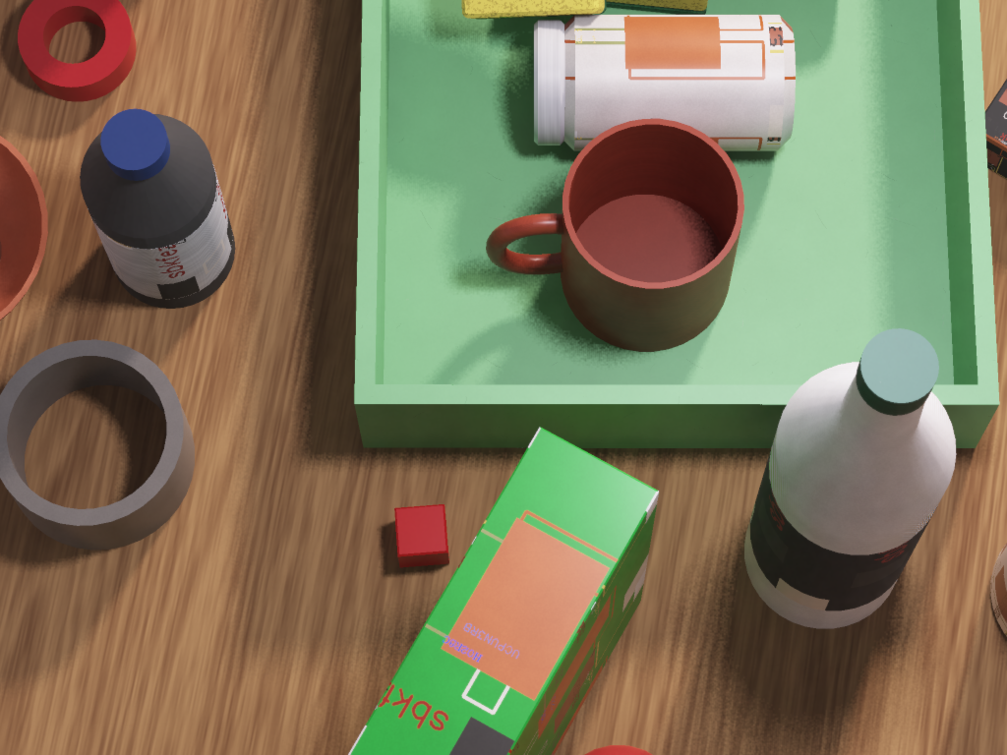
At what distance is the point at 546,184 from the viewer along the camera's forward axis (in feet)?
4.675

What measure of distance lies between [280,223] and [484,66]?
0.133m

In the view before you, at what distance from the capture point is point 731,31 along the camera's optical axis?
4.523 feet

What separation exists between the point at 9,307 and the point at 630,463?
12.28 inches

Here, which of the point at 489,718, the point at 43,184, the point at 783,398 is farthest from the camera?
the point at 43,184

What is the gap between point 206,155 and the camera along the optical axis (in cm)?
132.1

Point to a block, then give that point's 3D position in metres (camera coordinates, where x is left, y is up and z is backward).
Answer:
(422, 536), at (0.039, -0.076, -1.349)

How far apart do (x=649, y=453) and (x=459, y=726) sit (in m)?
0.283

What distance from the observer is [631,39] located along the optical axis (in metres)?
1.376

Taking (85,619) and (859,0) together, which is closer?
(85,619)

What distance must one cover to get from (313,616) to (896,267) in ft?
1.108

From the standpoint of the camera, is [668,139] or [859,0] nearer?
[668,139]

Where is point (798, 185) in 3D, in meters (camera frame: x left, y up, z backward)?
(-0.148, 0.097, -1.423)

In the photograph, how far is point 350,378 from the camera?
4.588 feet

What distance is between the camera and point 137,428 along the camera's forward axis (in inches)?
54.80

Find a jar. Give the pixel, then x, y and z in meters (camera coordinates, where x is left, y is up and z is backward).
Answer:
(666, 77), at (-0.079, 0.146, -1.371)

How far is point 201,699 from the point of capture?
4.434ft

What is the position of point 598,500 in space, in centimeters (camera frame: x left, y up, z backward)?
(-3.9, -5.1, -116.5)

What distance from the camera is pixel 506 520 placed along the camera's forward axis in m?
1.163
